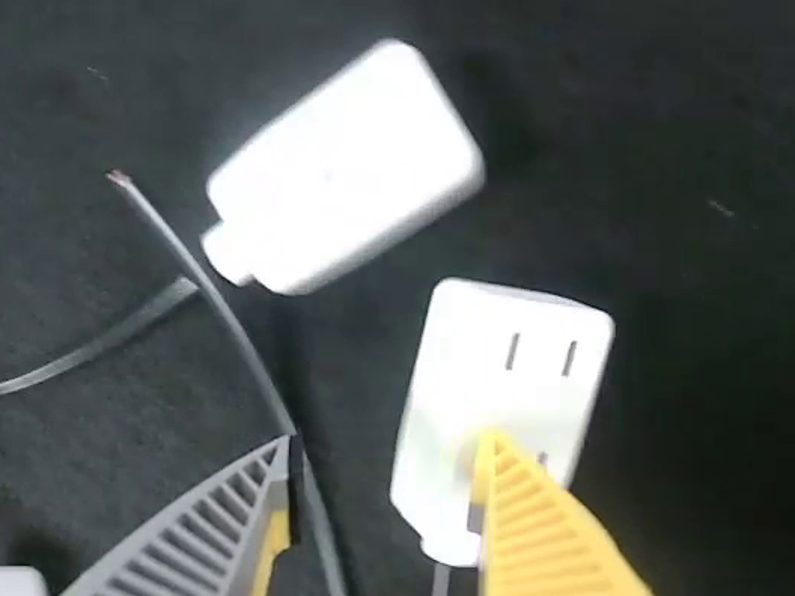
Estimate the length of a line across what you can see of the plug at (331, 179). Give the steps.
True size ~ 5.8 cm
Endpoints: (209, 259), (450, 102)
Size in pixels = sqrt((450 - 209)**2 + (259 - 102)**2) = 288 px
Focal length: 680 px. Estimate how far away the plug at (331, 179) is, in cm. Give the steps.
Depth = focal length * true size / size in pixels = 680 * 5.8 / 288 = 13.7 cm
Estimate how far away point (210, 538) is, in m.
0.099
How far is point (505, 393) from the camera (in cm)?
12.4
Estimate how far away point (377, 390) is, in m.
0.153
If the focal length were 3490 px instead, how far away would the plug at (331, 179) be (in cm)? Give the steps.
Depth = focal length * true size / size in pixels = 3490 * 5.8 / 288 = 70.3 cm
